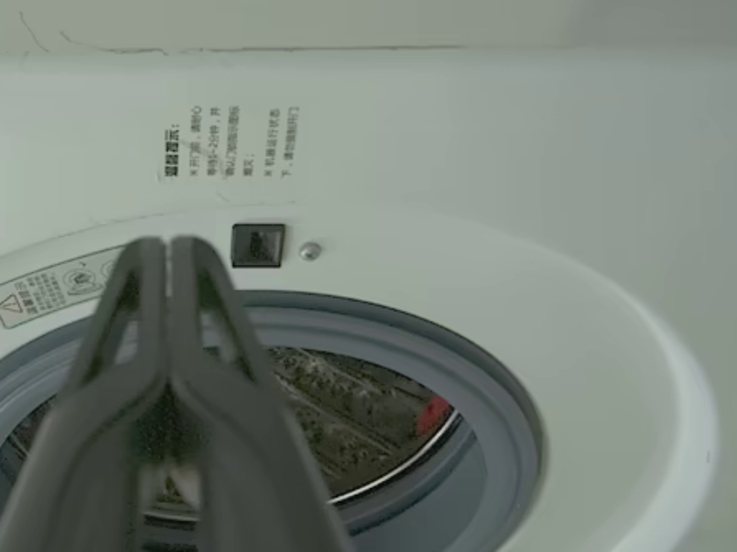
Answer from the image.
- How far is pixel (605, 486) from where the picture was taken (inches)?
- 20.3 inches
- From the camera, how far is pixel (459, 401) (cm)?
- 43.1 centimeters
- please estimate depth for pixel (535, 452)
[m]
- 0.475 meters
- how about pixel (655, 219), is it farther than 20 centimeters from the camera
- yep
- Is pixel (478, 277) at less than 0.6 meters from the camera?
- yep
